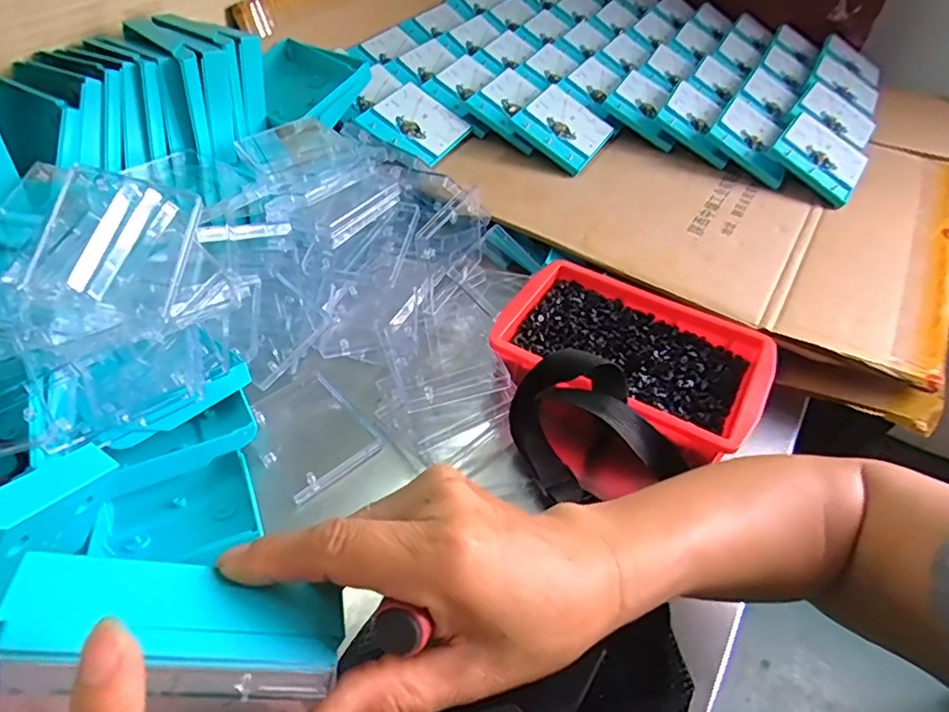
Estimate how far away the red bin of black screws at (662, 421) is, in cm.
48.7
